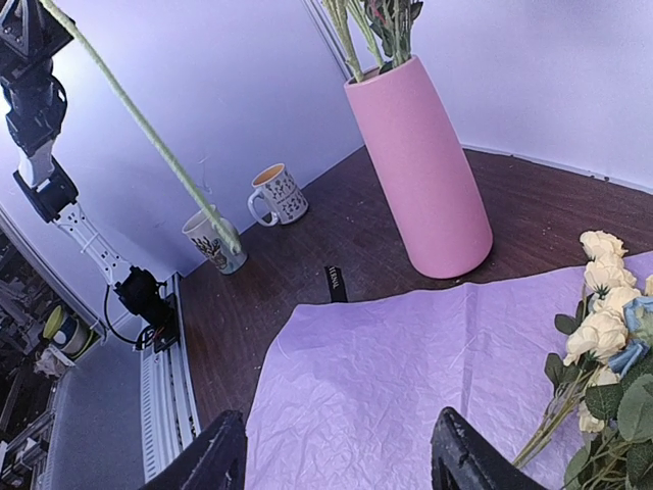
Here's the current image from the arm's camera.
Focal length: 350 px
In a horizontally flipped copy of this photo, which side of the pale yellow rose at [599, 244] would the vase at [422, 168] be on: left or right?
Answer:
right
If the robot must leave behind whichever item appears nearer the bottom of the photo, which of the vase or the pale yellow rose at [599, 244] does it take?
Answer:
the vase
Suppose the wrist-camera picture is spun 180 degrees. Of the vase or the pale yellow rose at [599, 244], which ends up closer to the image's bottom?
Answer:
the vase
Suppose the frame were flipped horizontally; would the vase then be leftward of the pale yellow rose at [599, 244]?
Answer:
no
